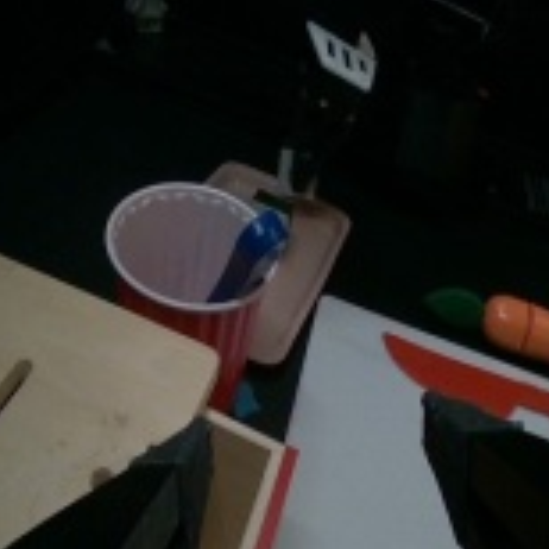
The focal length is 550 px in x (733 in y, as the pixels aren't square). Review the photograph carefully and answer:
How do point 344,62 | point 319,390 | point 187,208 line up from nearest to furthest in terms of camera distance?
point 187,208 → point 319,390 → point 344,62

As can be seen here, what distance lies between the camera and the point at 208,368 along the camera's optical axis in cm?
25.5

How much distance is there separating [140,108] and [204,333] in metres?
0.438

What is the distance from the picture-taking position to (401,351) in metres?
0.463

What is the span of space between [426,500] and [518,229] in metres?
0.391

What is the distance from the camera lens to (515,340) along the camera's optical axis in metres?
0.478

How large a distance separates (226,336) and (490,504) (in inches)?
8.25

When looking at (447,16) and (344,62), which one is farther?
(447,16)

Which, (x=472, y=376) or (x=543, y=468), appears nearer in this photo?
(x=543, y=468)

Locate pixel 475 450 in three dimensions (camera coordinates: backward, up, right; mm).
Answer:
(-110, -28, 42)

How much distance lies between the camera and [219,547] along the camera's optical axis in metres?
0.280

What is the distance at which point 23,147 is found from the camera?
0.571 m

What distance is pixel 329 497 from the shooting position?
0.350m

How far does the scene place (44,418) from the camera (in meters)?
0.220

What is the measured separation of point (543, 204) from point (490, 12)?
0.225 metres

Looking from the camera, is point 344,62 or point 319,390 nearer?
point 319,390

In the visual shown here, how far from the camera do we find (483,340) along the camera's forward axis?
0.496m

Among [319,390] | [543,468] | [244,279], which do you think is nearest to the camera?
[543,468]

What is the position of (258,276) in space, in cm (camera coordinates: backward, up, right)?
(-29.5, -0.1, -0.8)

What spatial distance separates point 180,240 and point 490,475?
289 millimetres

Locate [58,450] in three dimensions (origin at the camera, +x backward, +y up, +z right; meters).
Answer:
(-0.212, -0.051, -0.083)

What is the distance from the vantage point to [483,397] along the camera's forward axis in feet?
1.454

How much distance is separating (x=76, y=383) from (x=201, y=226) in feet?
0.497
